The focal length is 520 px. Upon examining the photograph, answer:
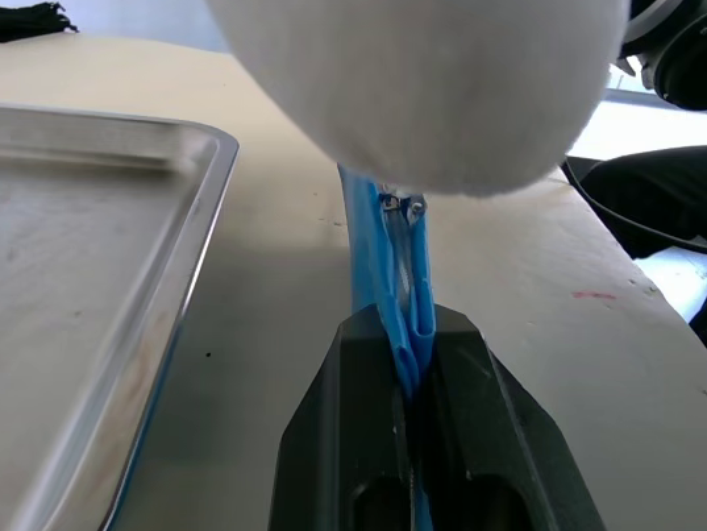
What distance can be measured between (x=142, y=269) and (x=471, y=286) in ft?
0.476

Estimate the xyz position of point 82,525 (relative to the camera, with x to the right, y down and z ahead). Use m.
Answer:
(-0.054, 0.052, 0.101)

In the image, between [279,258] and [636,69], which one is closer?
[279,258]

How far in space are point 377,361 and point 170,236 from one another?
192 millimetres

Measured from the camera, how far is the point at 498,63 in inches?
2.49

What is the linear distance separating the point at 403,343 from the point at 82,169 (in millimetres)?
299

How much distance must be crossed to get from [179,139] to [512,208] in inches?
8.13

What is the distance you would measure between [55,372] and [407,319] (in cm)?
14.3

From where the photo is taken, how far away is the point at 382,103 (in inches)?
2.47

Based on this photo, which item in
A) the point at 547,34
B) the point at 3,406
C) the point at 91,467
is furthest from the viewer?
the point at 3,406

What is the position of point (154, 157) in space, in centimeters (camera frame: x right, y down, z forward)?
(-12.2, -6.6, 31.6)

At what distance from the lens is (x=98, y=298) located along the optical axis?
203mm

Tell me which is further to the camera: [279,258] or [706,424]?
[279,258]

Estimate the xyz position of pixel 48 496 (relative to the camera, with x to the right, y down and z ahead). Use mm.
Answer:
(-75, 57, 125)

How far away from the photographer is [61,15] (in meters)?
0.669

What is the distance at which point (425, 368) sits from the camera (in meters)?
0.073

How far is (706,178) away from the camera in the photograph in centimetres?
97.6

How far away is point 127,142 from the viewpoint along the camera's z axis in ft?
1.036

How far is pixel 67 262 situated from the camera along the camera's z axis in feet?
0.735

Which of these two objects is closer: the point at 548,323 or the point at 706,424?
the point at 706,424

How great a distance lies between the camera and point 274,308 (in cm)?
20.5

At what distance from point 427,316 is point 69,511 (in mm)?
85

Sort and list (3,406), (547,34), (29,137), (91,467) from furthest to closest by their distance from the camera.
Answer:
(29,137) → (3,406) → (91,467) → (547,34)
